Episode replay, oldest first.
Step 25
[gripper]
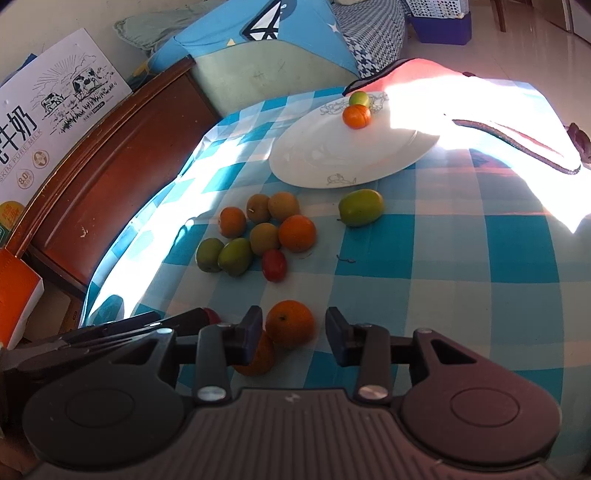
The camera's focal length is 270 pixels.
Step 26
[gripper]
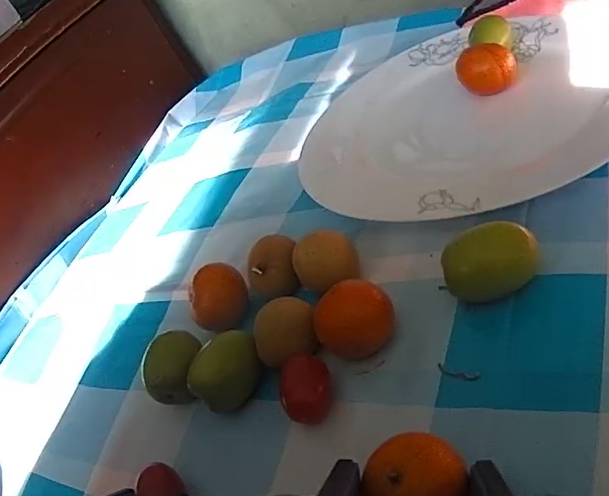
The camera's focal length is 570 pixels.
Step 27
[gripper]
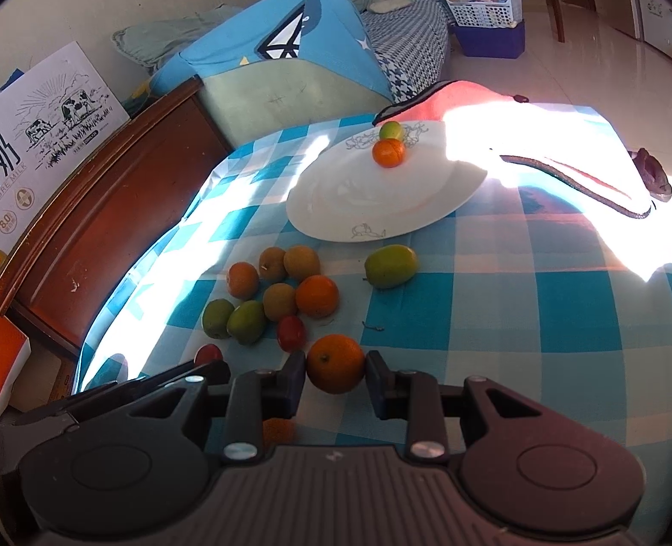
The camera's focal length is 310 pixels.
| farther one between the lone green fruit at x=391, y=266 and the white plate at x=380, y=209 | white plate |
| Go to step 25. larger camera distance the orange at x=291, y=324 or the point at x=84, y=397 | orange at x=291, y=324 |
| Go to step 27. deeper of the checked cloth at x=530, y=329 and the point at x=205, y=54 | point at x=205, y=54 |
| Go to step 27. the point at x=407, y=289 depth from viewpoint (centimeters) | 21.5 |
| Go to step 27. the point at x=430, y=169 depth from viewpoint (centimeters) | 28.4 |
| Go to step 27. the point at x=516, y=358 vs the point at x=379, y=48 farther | point at x=379, y=48 |
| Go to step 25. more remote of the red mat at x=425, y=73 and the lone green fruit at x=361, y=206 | red mat |
